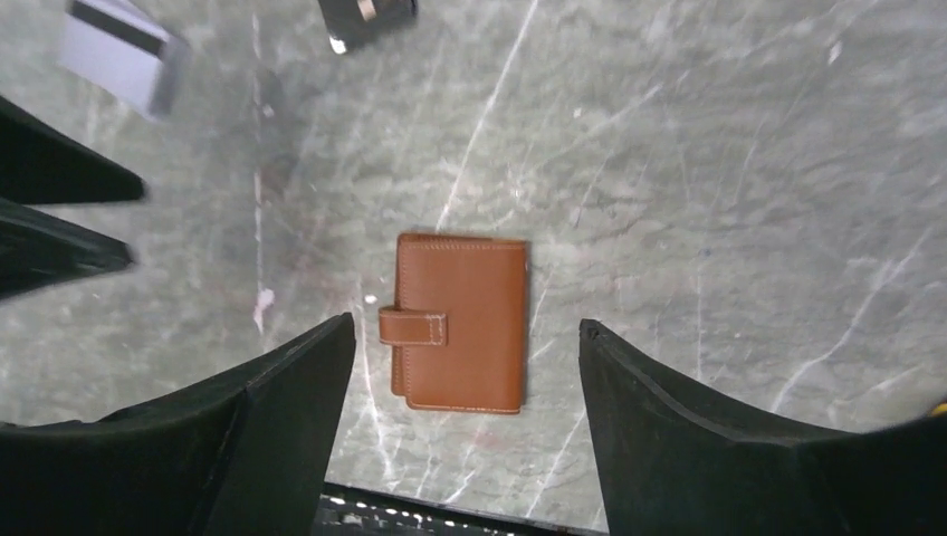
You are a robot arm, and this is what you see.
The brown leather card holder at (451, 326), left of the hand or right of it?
Left
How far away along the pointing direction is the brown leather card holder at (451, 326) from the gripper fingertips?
Approx. 7.7 centimeters
